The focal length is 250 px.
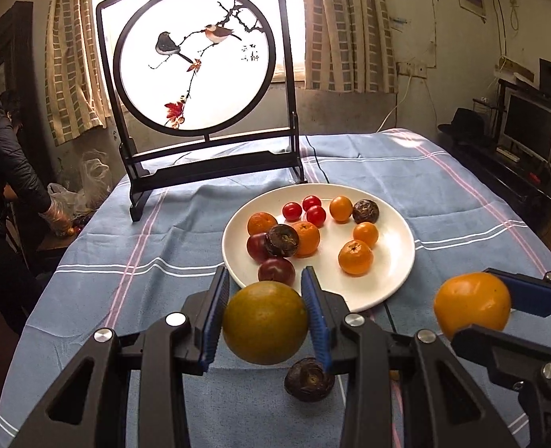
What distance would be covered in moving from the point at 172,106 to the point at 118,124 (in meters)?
0.12

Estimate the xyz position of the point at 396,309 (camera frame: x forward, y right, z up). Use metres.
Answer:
(0.246, 0.140, -0.099)

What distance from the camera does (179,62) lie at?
1.121 feet

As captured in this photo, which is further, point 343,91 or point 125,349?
point 343,91

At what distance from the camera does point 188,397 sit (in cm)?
18.2

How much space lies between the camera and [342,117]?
3.637ft

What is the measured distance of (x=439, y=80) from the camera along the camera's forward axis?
37.95 inches

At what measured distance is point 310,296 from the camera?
0.10 meters

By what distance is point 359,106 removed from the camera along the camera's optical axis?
42.00 inches

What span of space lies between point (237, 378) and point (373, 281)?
188 millimetres

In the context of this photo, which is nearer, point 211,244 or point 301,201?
point 211,244

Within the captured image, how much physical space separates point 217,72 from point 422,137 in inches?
24.64

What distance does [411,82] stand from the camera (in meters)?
0.98

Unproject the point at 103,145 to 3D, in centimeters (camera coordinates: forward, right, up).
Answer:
(103.9, -93.0, 41.5)

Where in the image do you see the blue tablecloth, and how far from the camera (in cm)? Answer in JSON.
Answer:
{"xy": [447, 190], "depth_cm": 42.6}

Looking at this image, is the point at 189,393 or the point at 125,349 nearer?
the point at 125,349

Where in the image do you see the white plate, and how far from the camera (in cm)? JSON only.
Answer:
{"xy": [395, 270], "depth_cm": 27.0}

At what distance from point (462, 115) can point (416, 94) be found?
10.97 inches

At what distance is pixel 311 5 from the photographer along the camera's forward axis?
68.4cm
